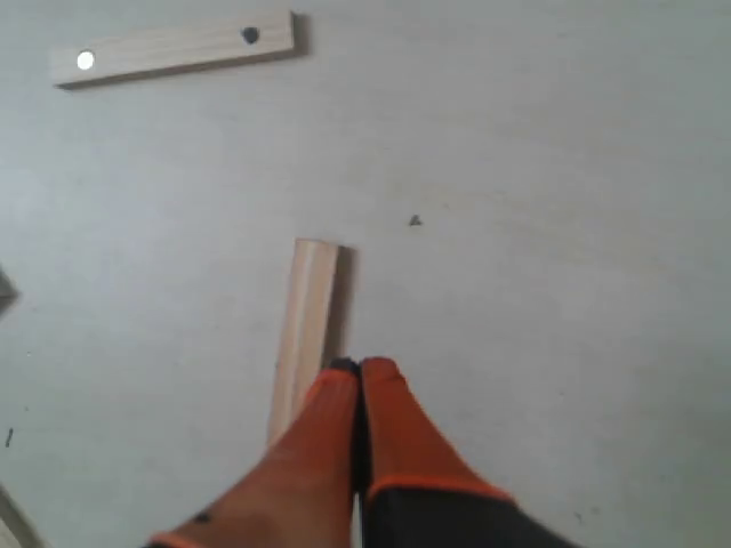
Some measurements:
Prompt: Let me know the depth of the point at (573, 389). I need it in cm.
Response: 20.6 cm

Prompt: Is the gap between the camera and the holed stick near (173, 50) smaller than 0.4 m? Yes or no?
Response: Yes

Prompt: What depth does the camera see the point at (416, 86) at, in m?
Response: 0.221 m

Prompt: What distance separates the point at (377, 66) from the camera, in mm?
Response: 225 mm

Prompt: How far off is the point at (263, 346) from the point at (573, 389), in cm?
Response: 12.0 cm

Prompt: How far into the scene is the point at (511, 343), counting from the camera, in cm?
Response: 21.0 cm

